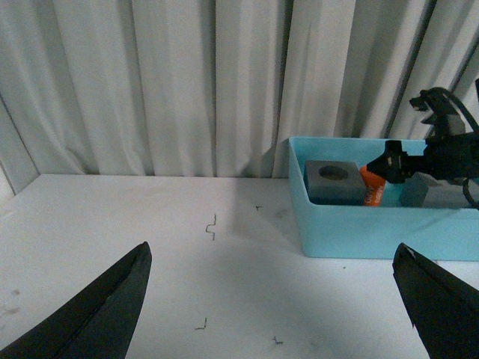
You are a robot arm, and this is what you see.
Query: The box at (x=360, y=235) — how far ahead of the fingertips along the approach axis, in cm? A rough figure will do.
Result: 25 cm
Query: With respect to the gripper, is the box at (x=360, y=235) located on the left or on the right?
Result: Right
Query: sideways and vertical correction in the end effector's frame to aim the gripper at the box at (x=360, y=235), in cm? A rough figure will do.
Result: Right by 16 cm / down by 21 cm
